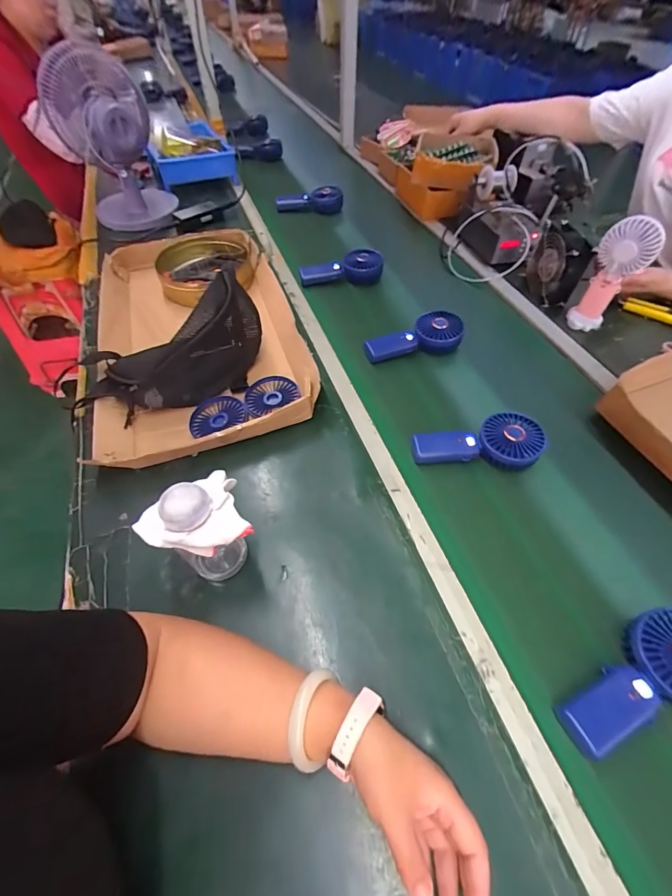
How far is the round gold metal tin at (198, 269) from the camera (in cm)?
79.9
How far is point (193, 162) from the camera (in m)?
1.04
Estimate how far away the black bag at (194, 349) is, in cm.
59.2
